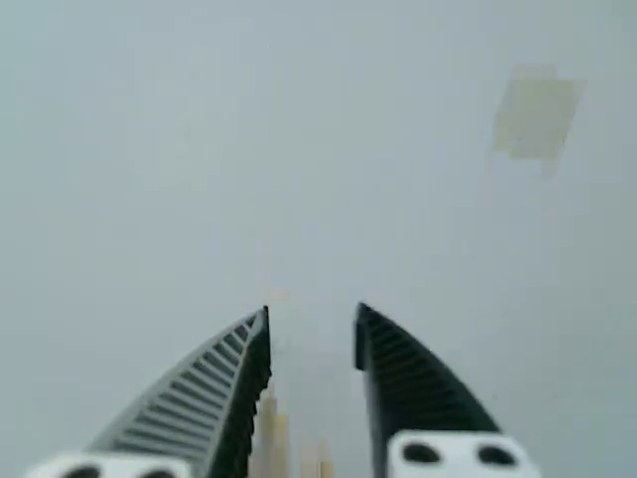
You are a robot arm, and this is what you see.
Compare the depth of the spot at pixel (422, 440) and the spot at pixel (635, 186); which is closer to the camera?
the spot at pixel (422, 440)
Quick sanity check: the spot at pixel (4, 206) more than 18 cm out from the camera?
yes
Tell me the distance from the camera to the spot at pixel (170, 462).
7.1 cm
